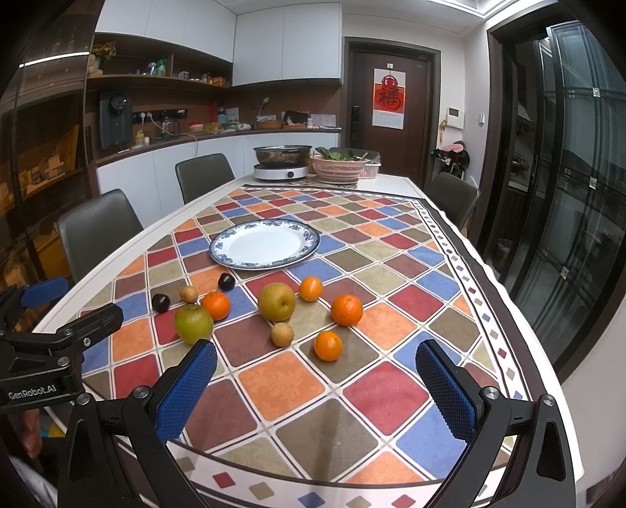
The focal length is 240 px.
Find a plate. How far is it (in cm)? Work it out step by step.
Pixel: (266, 244)
Opposite edges: (209, 253), (318, 235)
Apparent span = sqrt((318 - 209)^2 + (253 - 235)^2) = 110 px
Physical span: about 21.6 cm
Depth = focal length * physical span / apparent span = 240 * 21.6 / 110 = 47.1 cm
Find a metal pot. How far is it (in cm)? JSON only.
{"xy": [290, 154], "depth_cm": 89.0}
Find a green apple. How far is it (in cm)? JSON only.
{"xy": [192, 320], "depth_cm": 23.6}
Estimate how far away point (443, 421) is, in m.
0.178
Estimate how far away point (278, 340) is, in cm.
25.4
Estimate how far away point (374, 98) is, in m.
1.968
